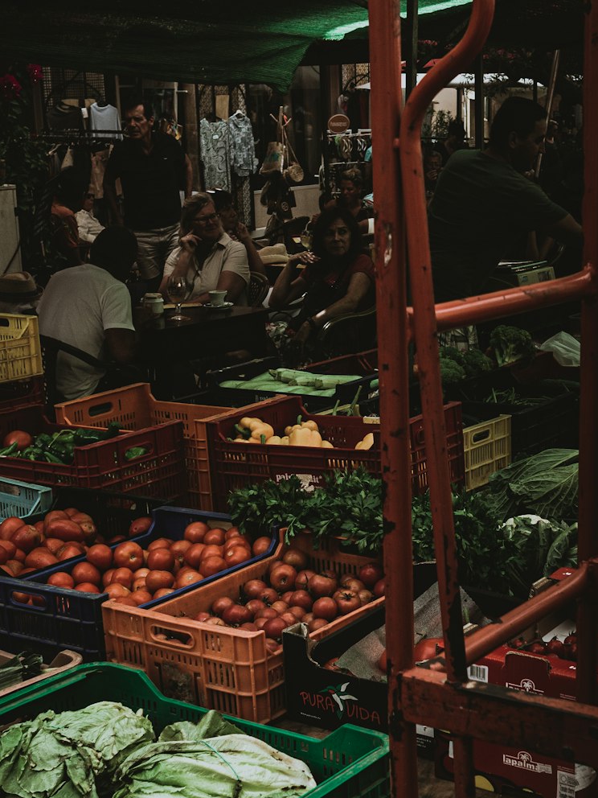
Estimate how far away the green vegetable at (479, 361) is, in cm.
659.8
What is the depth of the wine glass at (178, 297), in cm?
932.8
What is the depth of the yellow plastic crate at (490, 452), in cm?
563.7
